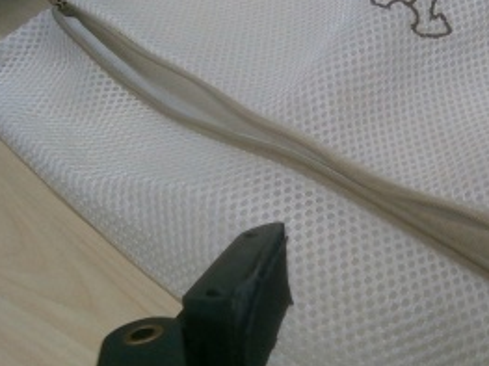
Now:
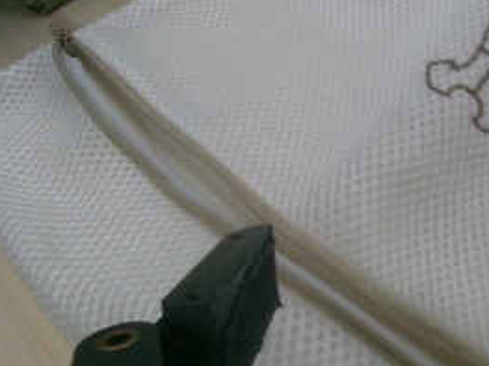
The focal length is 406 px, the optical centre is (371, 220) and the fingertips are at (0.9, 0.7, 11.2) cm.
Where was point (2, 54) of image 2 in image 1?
[2, 23]
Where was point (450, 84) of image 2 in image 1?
[390, 0]
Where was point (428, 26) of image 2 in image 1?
out of view
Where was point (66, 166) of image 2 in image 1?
[77, 102]
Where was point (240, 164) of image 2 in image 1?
[224, 82]
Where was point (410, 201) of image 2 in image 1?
[368, 95]
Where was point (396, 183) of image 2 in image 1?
[354, 82]
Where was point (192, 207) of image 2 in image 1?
[188, 120]
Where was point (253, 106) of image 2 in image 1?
[228, 36]
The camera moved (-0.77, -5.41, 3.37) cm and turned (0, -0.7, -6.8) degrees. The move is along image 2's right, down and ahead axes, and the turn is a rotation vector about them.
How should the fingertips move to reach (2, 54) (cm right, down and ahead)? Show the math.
Same point in image 1: (2, 23)
Lens distortion: small
Without the rotation = (2, 23) rotated by (0, 0.7, 6.8) degrees = (36, -16)
Parallax in y = -16 − 54 = -70 px
Pixels from centre = -16 − 220 = -236 px
Depth = (focal length × move down − pixels from centre × move ahead) / parallax = (406 × (-5.41) − (-236) × 3.37) / (-70) = (-2196.46 − (-795.32)) / (-70) = -1401.14 / (-70) = 20.0 cm
Right of the camera ≈ -18.3 cm
Down from the camera ≈ -8.3 cm
From the fingertips = (right, down, depth) − fingertips = (-18.3, -8.3, 20.0) − (0.9, 0.7, 11.2) = (-19.2, -9.0, 8.8) cm
If I closed now, would that point be between the fingertips? no
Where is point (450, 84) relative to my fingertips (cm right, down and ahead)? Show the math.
Same point in image 1: (390, 0)
Lens distortion: small
Without the rotation = (390, 0) rotated by (0, 0.7, 6.8) degrees = (421, 4)
Parallax in y = 4 − 84 = -80 px
Pixels from centre = 4 − 220 = -216 px
Depth = (focal length × move down − pixels from centre × move ahead) / parallax = (406 × (-5.41) − (-216) × 3.37) / (-80) = (-2196.46 − (-727.92)) / (-80) = -1468.54 / (-80) = 18.4 cm
Right of the camera = (x − centre x) × depth / focal length = (450 − 371) × 18.4 / 406 = 3.6 cm
Down from the camera = (y − centre y) × depth / focal length = (84 − 220) × 18.4 / 406 = -6.2 cm
From the fingertips = (right, down, depth) − fingertips = (3.6, -6.2, 18.4) − (0.9, 0.7, 11.2) = (2.7, -6.9, 7.2) cm
If I closed now, would that point be between the fingertips? no
